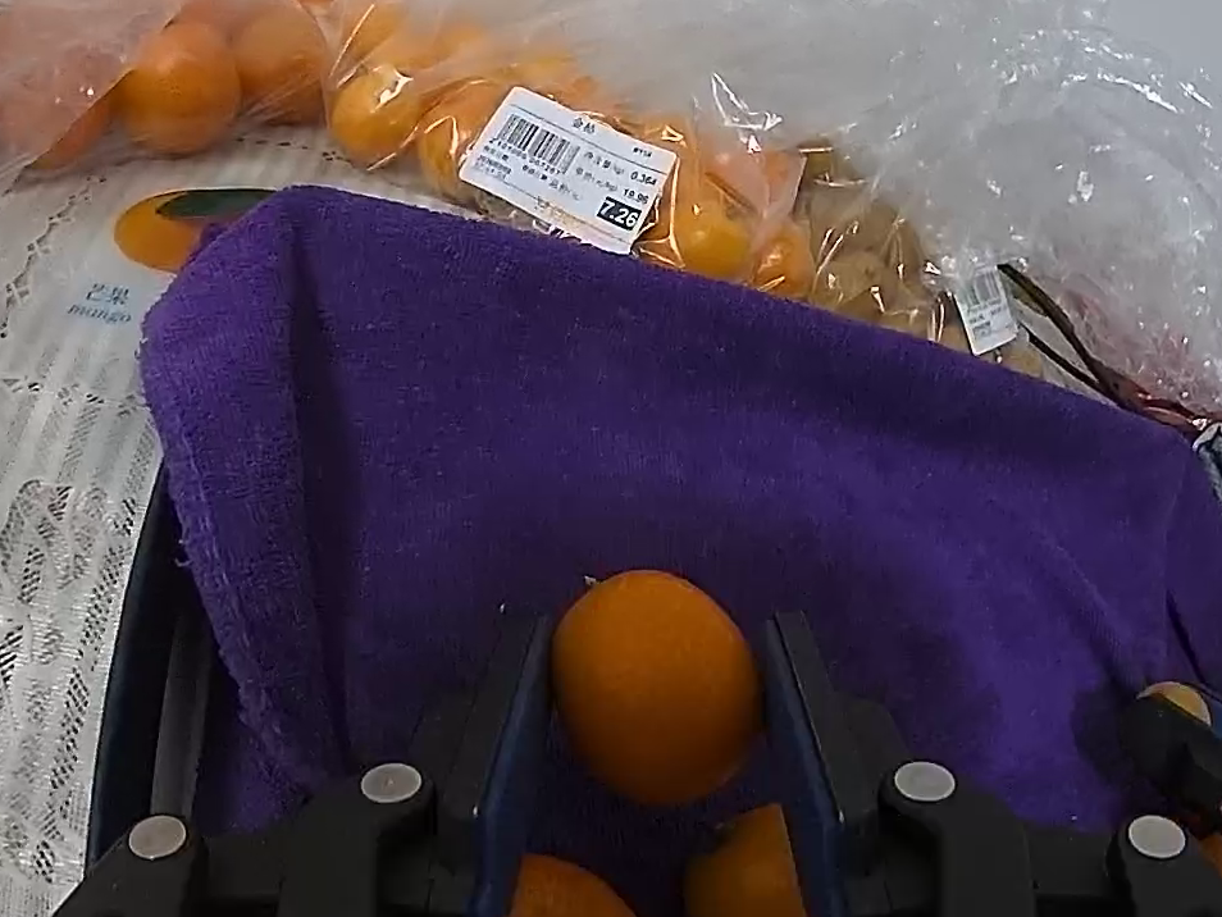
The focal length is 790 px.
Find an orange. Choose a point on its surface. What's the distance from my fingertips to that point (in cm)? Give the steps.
Where the fingertips would meet: pixel (651, 638), depth ≈ 13.1 cm
Orange: pixel (656, 685), depth ≈ 10.1 cm
Forward = object depth − fingertip depth = 10.1 − 13.1 = -3.0 cm
Right of the fingertips ≈ 0.1 cm
Down from the fingertips ≈ -0.1 cm
Distance = √(forward² + right² + down²) = √((-3.0)² + 0.1² + (-0.1)²) = 3.0 cm
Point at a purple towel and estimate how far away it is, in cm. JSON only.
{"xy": [669, 442], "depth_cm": 18.9}
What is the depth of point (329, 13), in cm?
21.9
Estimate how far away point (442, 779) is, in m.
0.078
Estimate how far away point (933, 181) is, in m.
0.281
